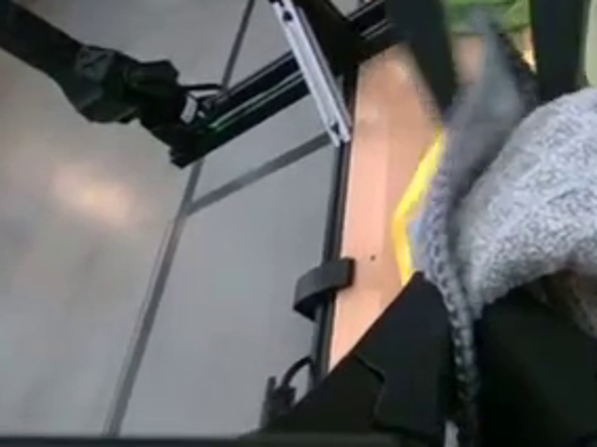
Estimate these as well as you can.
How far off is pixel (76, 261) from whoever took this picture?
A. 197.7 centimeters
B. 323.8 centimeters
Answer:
B. 323.8 centimeters
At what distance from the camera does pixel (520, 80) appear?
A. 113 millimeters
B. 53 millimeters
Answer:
A. 113 millimeters
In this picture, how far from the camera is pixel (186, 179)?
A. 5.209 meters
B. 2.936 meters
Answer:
B. 2.936 meters
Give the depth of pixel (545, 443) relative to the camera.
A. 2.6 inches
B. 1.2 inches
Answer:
A. 2.6 inches
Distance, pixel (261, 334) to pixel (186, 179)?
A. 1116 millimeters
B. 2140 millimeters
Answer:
A. 1116 millimeters
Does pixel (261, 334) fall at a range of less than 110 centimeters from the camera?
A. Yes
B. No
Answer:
B. No
